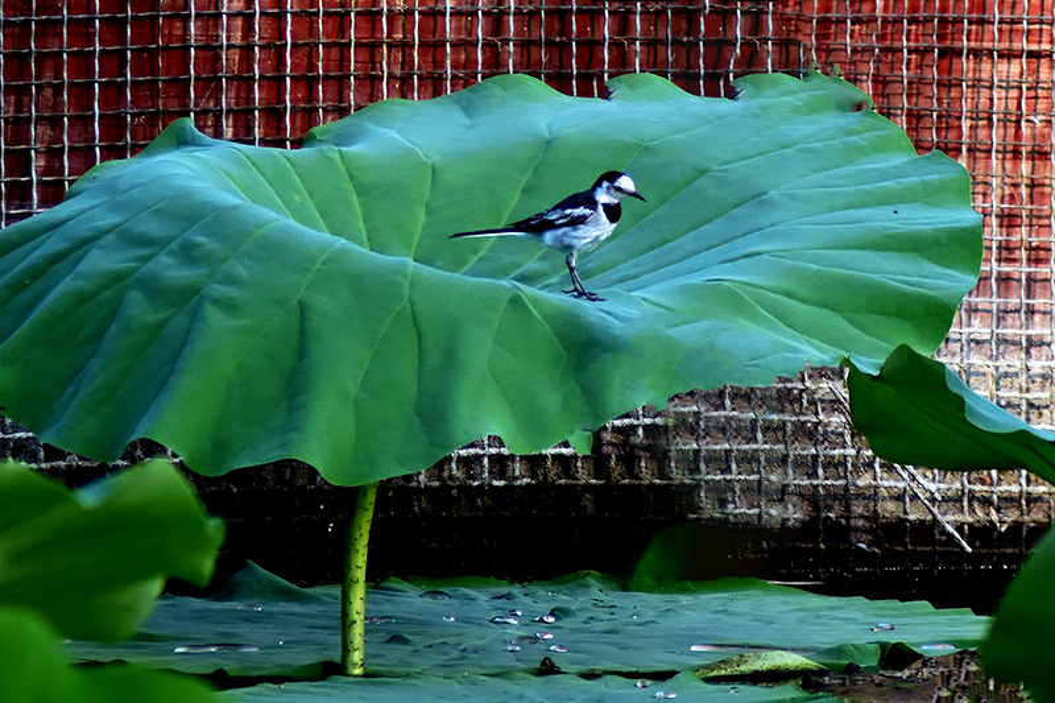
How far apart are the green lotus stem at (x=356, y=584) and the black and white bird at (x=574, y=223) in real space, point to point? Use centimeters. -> ~38.8 cm
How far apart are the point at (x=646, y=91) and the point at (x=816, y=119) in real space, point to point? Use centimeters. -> ~23.0 cm
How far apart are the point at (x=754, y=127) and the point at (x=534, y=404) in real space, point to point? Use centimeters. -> ~58.2 cm
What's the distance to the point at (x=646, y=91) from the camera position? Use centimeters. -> ~199.4 cm
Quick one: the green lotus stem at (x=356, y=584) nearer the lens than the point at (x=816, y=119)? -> yes
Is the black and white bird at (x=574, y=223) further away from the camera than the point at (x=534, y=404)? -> yes
